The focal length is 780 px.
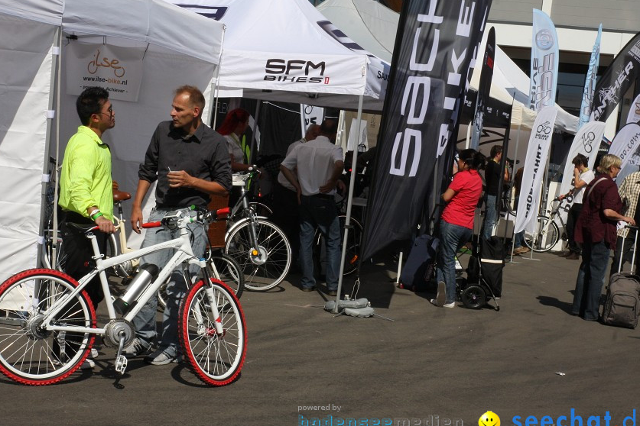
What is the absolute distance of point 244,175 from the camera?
352 inches

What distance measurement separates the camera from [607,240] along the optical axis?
880cm

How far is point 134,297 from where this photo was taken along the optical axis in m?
5.04

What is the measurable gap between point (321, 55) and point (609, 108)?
11230 mm

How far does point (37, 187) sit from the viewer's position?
20.4ft

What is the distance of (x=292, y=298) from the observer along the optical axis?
8.61 metres

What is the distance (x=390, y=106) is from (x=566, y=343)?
290cm

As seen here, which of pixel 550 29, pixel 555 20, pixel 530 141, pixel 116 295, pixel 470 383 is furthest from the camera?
pixel 555 20

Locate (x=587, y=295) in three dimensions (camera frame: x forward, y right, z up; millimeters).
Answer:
(9070, 3082, -947)

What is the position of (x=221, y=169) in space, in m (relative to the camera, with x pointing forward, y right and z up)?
(5.54, -0.70, 0.31)

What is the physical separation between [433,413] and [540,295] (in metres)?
6.18

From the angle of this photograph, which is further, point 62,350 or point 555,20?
point 555,20

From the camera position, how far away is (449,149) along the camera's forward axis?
26.7ft

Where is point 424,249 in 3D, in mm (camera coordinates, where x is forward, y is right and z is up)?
(10014, 1335, -463)

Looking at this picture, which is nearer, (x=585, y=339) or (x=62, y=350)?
(x=62, y=350)

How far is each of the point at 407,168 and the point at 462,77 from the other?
108cm

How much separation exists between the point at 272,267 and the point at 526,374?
3934 mm

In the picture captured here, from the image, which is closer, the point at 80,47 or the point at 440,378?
the point at 440,378

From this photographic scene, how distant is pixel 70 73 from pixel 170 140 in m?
3.86

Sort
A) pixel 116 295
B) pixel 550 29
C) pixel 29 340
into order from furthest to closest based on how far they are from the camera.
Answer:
pixel 550 29, pixel 116 295, pixel 29 340

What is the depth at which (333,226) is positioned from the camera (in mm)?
8994

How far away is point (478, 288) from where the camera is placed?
901 cm

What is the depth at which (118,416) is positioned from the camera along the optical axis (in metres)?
4.41
